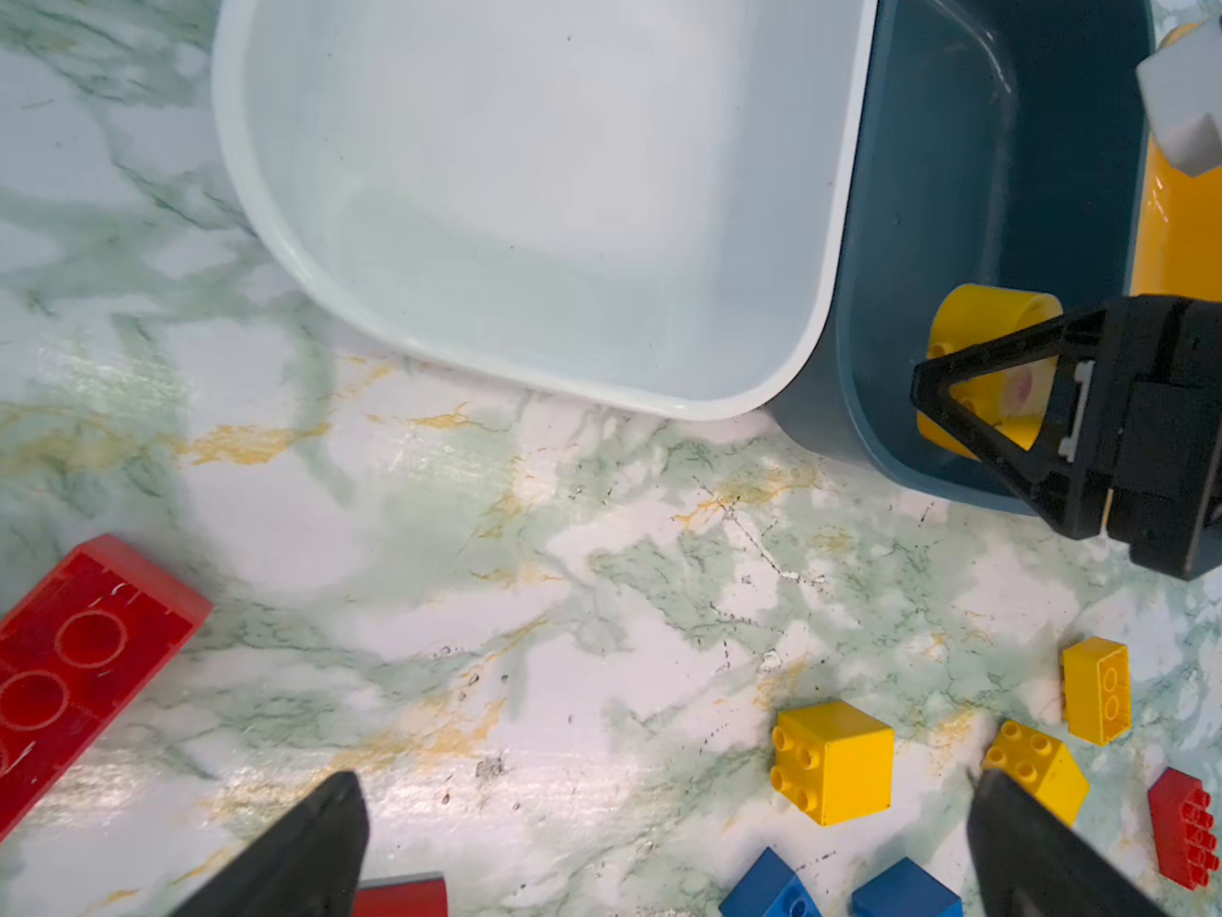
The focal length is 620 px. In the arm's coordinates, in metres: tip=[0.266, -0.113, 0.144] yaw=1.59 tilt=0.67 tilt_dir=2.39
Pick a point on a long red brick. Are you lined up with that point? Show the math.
Long red brick: at (15, 701)
Where the gripper would land if it went straight down: (467, 606)
Error right in the picture: about -0.107 m
Error up in the picture: about -0.004 m
Picture right, in the arm's axes = (cos(yaw), sin(yaw)) = (cos(1.59), sin(1.59)) = (-0.019, 1.000)
Picture up, in the arm's axes = (-sin(yaw), cos(yaw)) = (-1.000, -0.019)
Move = error right * picture right + error up * picture up = -0.107 * (-0.019, 1.000) + (-0.004) * (-1.000, -0.019) = (0.006, -0.107) m
Goal = tip + move = (0.266, -0.113) + (0.006, -0.107) = (0.272, -0.220) m
Distance to move = sqrt(0.006^2 + (-0.107)^2) = 0.107 m
Lined up (within 0.02 m)? 0.107 >= 0.02, so no
